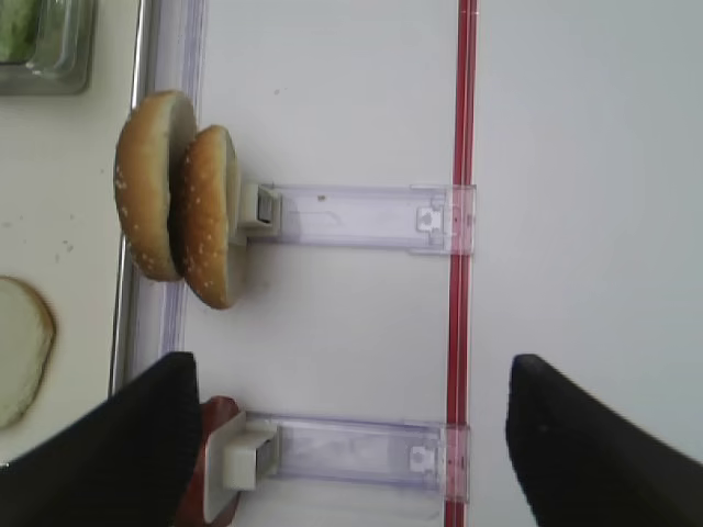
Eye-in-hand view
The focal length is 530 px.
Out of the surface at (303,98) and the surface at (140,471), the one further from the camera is the surface at (303,98).
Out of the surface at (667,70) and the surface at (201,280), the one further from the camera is the surface at (667,70).
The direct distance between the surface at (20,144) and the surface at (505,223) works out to twenty-nine centimetres.
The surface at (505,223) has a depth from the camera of thirty centimetres.
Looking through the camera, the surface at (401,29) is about thirty-two centimetres away.
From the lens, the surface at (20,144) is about thirty-three centimetres away.
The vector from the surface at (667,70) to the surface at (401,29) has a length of fifteen centimetres.
